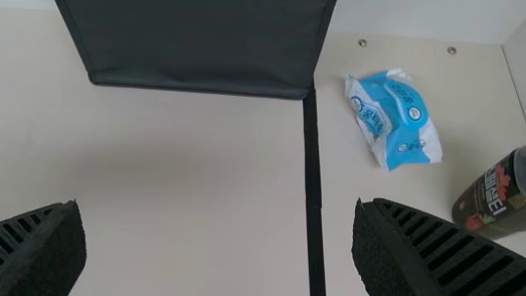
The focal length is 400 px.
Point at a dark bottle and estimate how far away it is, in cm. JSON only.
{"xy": [520, 193], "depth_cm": 36.9}
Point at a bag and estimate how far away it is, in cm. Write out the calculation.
Pixel: (229, 19)
Edges: (65, 21), (328, 21)
Apparent span = 328 − 65 = 263 px
Actual span ≈ 29.1 cm
Depth = focal length × actual span ÷ apparent span = 400 × 29.1 ÷ 263 = 44.3 cm
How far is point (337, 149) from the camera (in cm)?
50.9
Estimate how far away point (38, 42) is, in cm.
54.7
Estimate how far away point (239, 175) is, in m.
0.48
